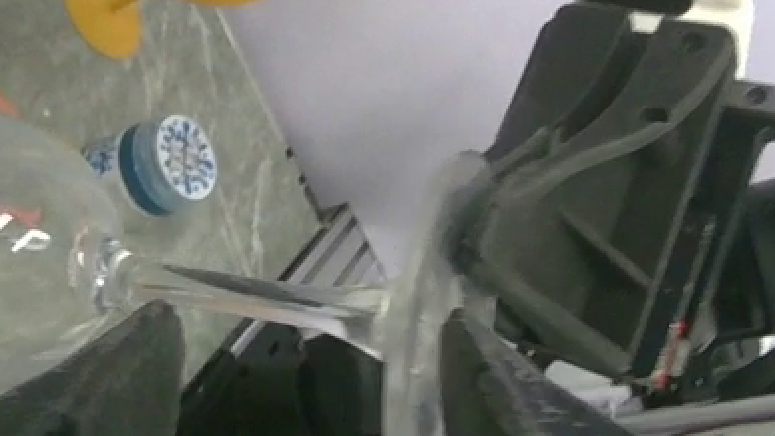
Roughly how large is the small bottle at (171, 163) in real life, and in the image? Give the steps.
True span: about 7.2 cm
Edge pixels: (112, 187), (212, 147)
Span in the image = sqrt((212 - 112)^2 + (187 - 147)^2) = 108 px
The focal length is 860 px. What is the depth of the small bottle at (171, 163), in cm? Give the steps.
Depth = focal length * true span / span in the image = 860 * 7.2 / 108 = 57.3 cm
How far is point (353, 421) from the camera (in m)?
0.562
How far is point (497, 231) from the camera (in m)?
0.170
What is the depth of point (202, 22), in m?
0.752
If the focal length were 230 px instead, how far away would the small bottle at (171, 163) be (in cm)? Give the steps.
Depth = focal length * true span / span in the image = 230 * 7.2 / 108 = 15.3 cm
